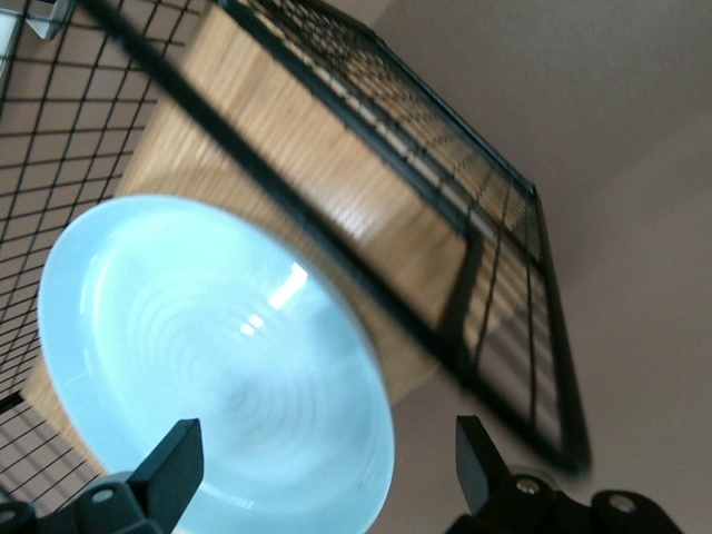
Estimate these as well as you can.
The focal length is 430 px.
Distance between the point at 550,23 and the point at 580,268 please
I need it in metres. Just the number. 0.150
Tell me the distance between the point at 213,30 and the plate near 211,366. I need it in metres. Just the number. 0.140
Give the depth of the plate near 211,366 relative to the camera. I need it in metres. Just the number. 0.201
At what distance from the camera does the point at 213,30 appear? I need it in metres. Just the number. 0.146
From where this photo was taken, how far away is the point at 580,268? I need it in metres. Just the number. 0.282
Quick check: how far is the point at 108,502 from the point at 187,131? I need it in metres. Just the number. 0.128
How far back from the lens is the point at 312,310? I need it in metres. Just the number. 0.171
